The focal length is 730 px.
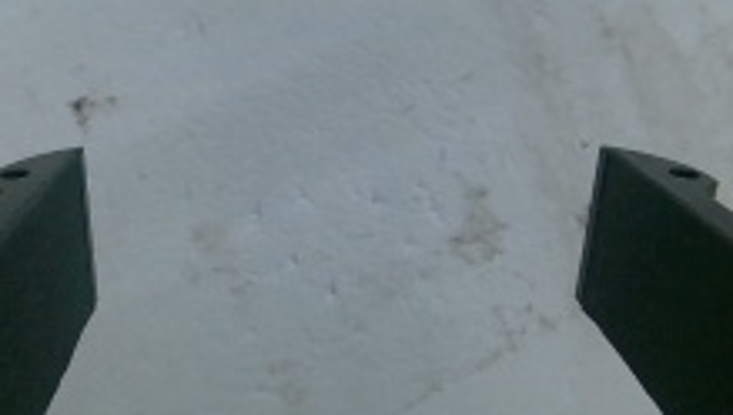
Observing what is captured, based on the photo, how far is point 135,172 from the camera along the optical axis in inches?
7.86

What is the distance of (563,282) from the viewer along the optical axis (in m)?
0.213

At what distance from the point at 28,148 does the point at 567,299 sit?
0.159 m

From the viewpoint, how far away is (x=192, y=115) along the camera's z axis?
199mm

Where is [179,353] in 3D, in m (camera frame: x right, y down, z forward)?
(-0.055, 0.042, 0.207)

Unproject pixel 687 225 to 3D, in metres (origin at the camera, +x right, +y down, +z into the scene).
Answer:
(0.038, 0.002, 0.092)

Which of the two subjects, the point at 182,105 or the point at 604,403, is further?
the point at 604,403

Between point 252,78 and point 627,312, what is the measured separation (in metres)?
0.127

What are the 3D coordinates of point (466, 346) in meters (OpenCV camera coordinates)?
(0.028, 0.039, 0.213)

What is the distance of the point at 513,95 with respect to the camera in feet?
0.673

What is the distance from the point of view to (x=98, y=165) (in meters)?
0.199

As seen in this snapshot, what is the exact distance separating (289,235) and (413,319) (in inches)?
1.67

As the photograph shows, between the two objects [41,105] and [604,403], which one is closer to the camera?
[41,105]

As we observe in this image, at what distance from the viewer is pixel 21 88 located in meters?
0.194

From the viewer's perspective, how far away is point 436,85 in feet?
0.667

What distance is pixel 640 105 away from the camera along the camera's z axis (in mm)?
208

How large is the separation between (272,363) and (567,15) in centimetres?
12.7

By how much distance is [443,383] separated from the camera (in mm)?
214

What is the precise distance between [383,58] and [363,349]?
0.082 metres
